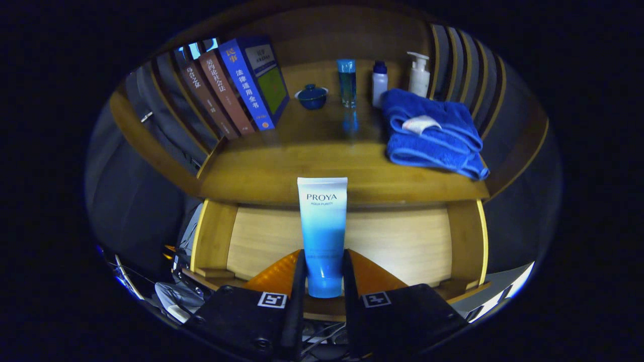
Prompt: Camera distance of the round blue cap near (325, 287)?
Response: 11.7 centimetres

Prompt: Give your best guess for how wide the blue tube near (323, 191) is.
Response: 3.1 centimetres

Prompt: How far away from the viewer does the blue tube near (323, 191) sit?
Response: 11.4 centimetres

